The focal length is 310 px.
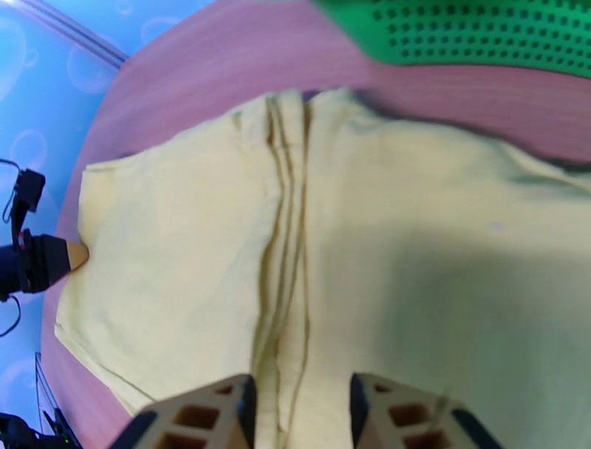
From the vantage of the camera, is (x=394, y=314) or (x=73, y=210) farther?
(x=73, y=210)

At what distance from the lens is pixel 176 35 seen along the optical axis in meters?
0.39

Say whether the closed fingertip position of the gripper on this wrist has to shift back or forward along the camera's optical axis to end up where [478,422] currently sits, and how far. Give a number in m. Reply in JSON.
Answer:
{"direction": "back", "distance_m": 0.036}

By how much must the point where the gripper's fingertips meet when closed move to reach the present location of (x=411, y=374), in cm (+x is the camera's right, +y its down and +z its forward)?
(4.5, 1.4, 3.1)

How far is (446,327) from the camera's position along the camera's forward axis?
11.9 centimetres

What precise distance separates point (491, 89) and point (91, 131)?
0.64 metres

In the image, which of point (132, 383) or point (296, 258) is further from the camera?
point (132, 383)

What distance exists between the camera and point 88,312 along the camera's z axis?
27.2cm

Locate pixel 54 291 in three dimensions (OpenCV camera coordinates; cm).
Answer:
(-43.3, 10.3, 38.9)

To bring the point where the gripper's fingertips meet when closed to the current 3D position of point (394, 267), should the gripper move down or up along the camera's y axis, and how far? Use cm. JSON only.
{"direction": "up", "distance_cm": 3.2}

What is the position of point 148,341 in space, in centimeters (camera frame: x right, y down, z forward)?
(-12.4, 8.7, 21.1)

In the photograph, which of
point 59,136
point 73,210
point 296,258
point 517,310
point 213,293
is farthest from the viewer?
point 59,136

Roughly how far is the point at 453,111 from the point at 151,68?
0.45m

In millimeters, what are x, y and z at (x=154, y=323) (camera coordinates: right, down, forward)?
(-116, 71, 212)

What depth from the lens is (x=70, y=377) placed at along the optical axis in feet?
0.99

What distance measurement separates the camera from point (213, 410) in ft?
0.22

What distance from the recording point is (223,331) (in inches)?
6.66

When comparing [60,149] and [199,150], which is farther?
[60,149]

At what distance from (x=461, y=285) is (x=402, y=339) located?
35mm

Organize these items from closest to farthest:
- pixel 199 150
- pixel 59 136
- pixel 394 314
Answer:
pixel 394 314
pixel 199 150
pixel 59 136

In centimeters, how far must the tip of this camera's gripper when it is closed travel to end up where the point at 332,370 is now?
5.3

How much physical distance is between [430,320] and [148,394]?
21.1cm

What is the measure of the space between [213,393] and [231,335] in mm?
94

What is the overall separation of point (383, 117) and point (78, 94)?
27.81 inches

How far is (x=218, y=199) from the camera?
0.20 meters

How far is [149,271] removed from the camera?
0.23 meters

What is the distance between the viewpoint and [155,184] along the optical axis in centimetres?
23.9
